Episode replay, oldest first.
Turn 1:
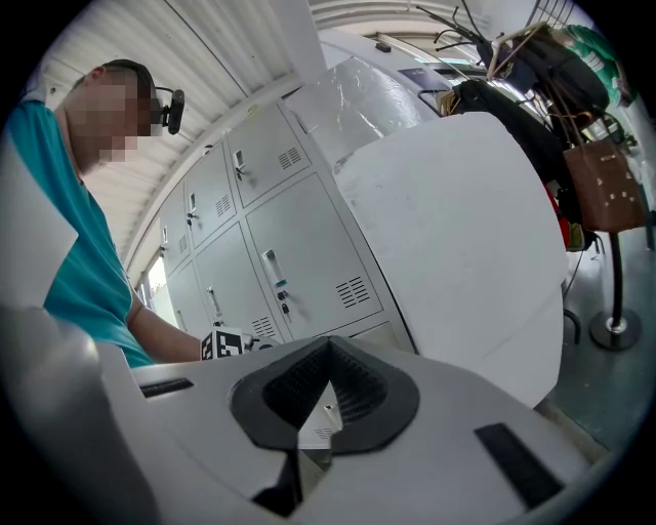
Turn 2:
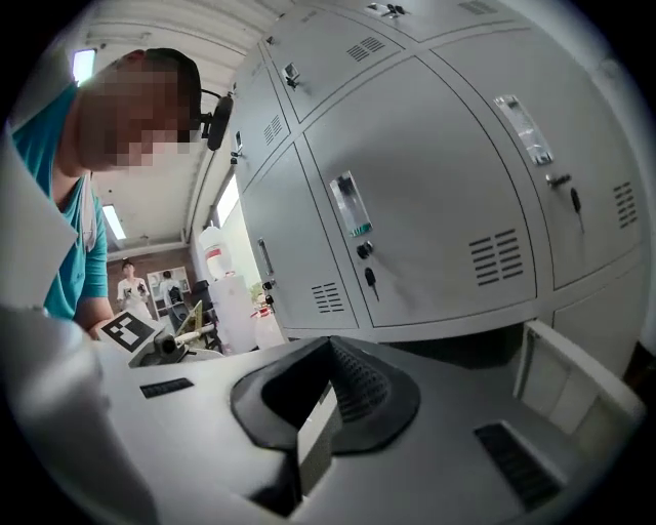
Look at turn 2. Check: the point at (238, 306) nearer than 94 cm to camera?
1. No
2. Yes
1
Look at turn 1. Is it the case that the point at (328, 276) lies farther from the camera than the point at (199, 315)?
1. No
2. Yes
1
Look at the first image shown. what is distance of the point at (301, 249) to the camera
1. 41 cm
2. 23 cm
1
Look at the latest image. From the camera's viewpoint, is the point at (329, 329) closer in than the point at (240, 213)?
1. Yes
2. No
1
